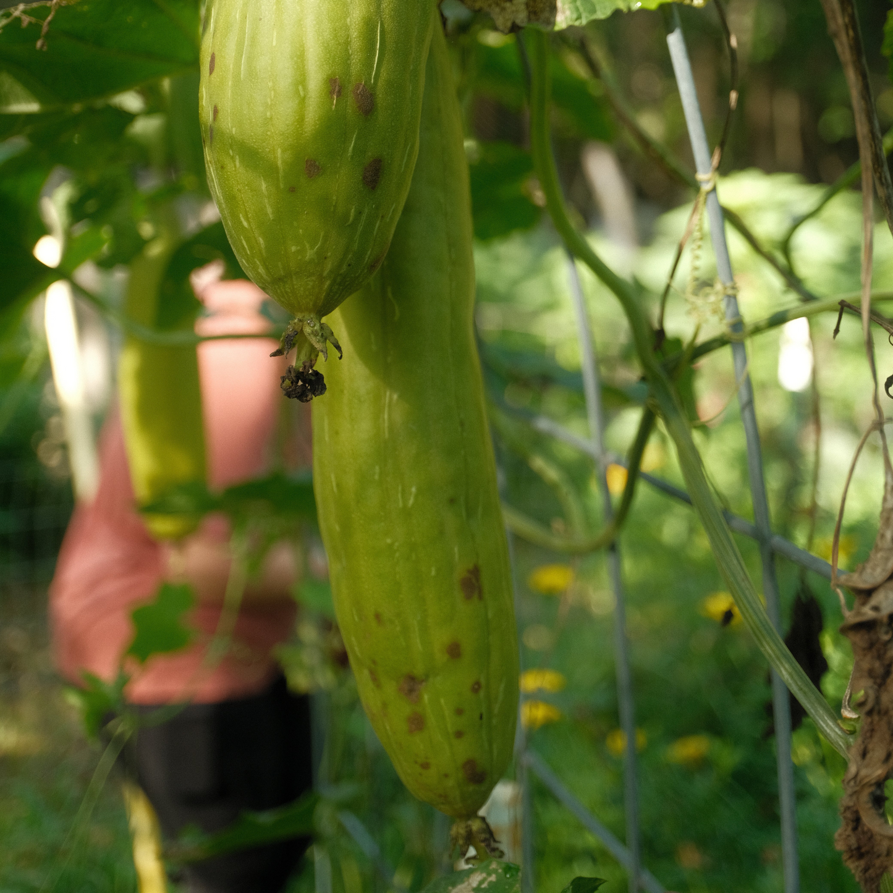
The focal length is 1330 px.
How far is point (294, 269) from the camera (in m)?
0.486
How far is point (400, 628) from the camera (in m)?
0.553
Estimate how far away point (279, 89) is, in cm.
47.4
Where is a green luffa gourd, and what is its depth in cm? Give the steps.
Position in the image: (419, 491)
Endpoints: (432, 804), (439, 28)
Size in pixels = √((439 − 432)² + (804 − 28)²) = 776 px
Real size ≈ 32.3 cm
Distance = focal length × real size ÷ size in pixels = 1330 × 32.3 ÷ 776 = 55.4 cm
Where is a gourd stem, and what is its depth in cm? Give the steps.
Position in the image: (673, 415)
Endpoints: (529, 40), (845, 753)
Size in pixels = √((845 − 529)² + (753 − 40)²) = 780 px
Real size ≈ 34.4 cm
Distance = focal length × real size ÷ size in pixels = 1330 × 34.4 ÷ 780 = 58.7 cm
